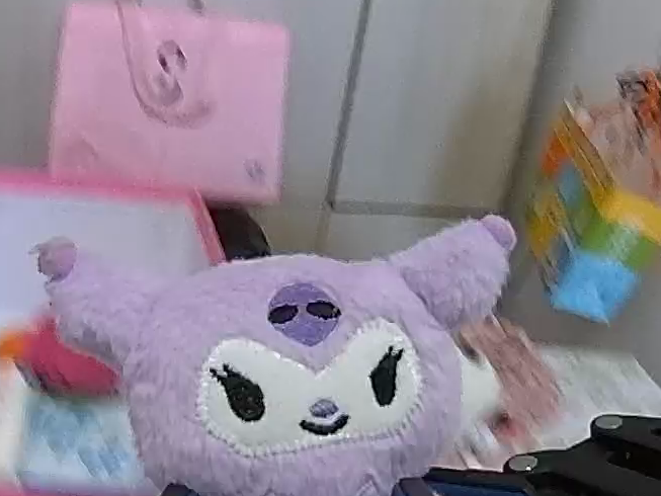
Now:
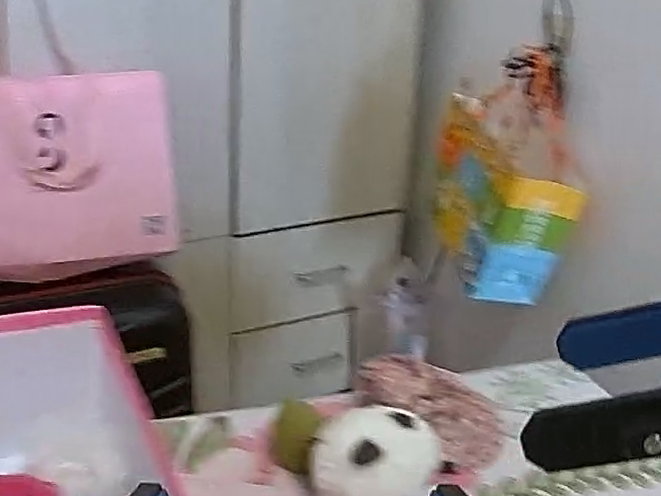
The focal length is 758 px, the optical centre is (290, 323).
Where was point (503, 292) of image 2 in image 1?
[581, 304]
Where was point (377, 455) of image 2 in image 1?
hidden
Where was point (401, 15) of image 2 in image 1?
[527, 24]
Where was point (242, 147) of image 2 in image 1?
[353, 120]
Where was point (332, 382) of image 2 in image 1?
hidden
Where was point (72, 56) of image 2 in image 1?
out of view
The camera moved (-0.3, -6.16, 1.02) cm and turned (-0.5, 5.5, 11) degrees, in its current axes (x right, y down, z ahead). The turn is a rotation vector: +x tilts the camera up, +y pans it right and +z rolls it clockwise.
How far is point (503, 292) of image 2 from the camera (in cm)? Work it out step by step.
Match in image 1: (581, 304)
Lens distortion: too large to triangulate
Depth ≈ 102.4 cm
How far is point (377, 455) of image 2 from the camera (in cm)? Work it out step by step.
Match in image 1: hidden, so can't triangulate
Depth ≈ 43.8 cm
